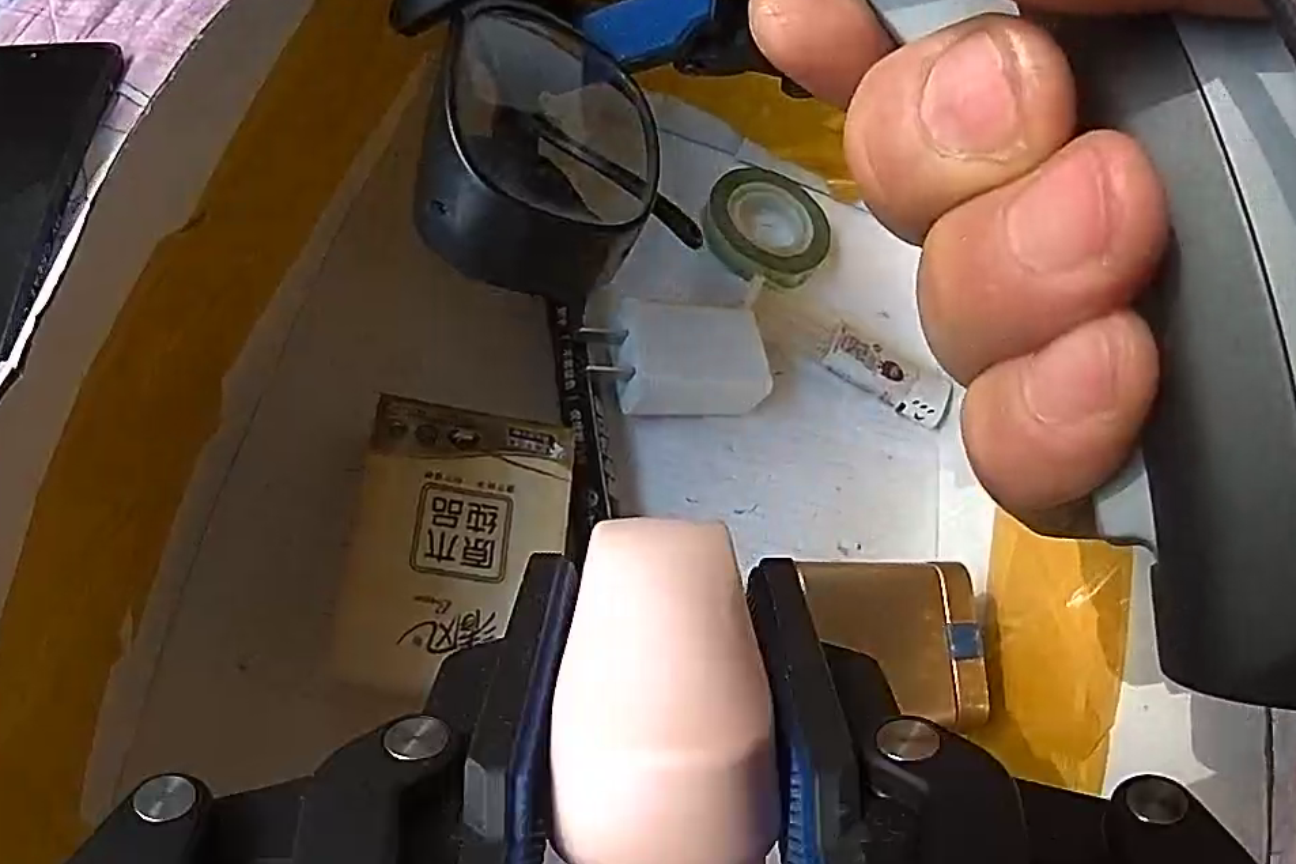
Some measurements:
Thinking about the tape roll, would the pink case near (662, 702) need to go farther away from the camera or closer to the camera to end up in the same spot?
Farther
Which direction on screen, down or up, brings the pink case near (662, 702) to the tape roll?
Up
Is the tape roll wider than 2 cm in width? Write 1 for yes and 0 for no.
1
